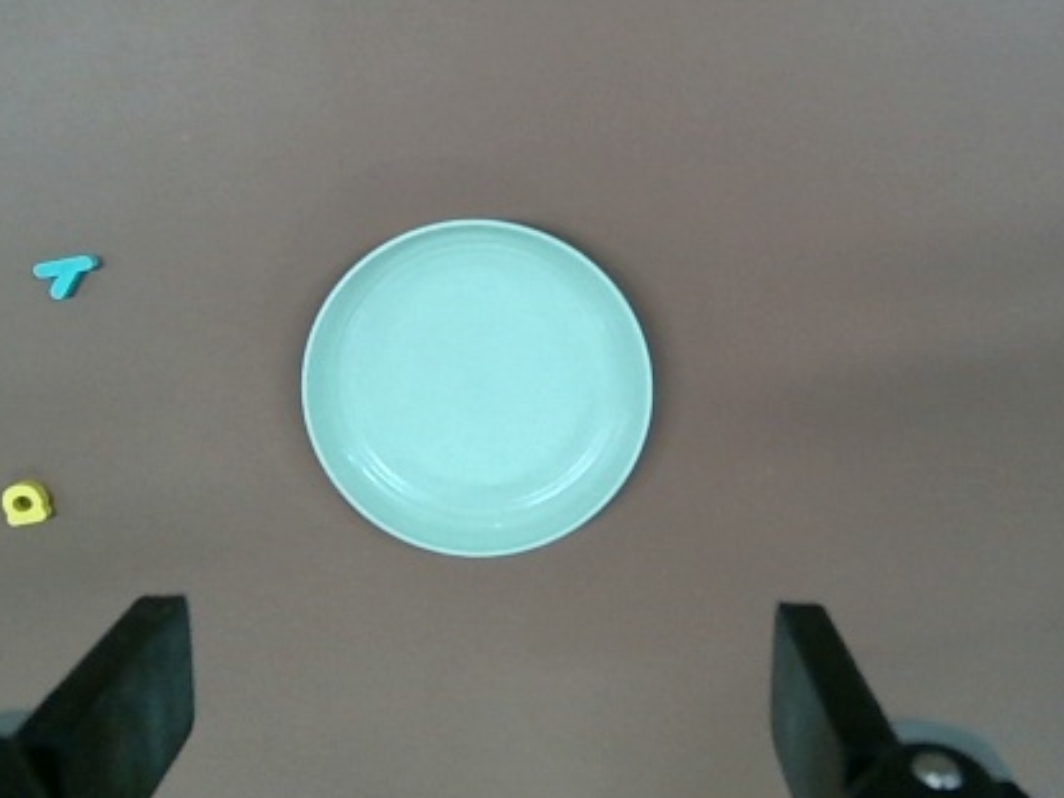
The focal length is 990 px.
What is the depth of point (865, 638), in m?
0.614
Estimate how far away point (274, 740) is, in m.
0.628
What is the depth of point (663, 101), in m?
0.559
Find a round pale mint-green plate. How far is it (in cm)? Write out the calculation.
Location: (479, 390)
Opposite edges: (303, 388), (653, 388)
Size in the image = 653 - 303 = 350 px
Physical size ~ 20.0 cm
Distance = focal length * physical size / size in the image = 990 * 20.0 / 350 = 56.6 cm
